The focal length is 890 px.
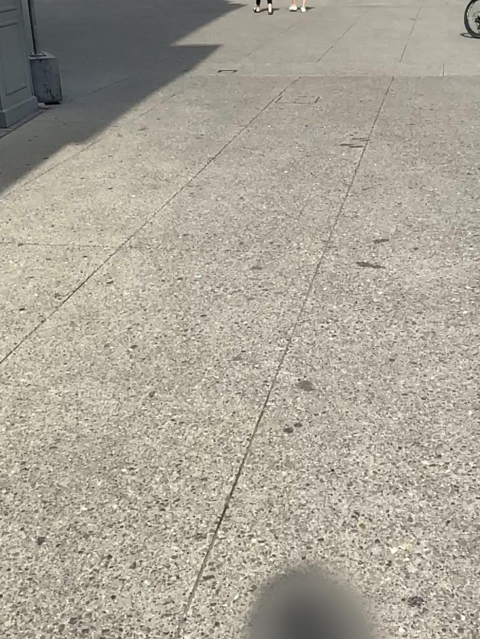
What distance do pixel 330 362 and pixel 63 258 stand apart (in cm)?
188

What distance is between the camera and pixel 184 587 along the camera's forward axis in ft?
7.70

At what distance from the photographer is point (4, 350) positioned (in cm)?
381

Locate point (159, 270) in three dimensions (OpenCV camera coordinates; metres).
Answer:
(-0.42, -0.25, 4.58)

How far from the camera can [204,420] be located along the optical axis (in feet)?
10.4

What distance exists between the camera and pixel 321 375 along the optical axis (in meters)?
3.45

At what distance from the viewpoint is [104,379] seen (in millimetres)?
3504

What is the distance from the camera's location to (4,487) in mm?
2825

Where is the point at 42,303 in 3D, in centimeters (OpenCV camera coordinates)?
(-94, -7, 425)

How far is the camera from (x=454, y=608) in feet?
7.30

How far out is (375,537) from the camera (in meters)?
2.51

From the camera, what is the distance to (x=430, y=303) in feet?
13.3

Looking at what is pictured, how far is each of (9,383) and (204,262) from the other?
1.45 meters

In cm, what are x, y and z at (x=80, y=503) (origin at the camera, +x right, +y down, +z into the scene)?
(-48, 56, 271)
